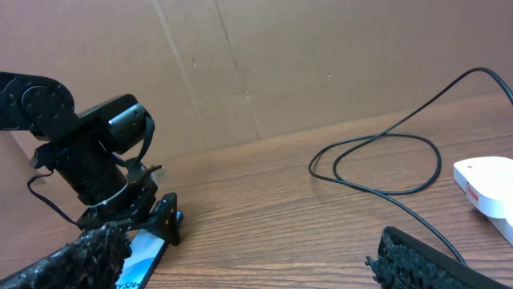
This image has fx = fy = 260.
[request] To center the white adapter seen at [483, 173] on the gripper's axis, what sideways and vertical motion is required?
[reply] 25.3 centimeters to the right and 7.8 centimeters down.
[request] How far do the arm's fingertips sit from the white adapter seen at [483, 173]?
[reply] 31.8 centimeters.
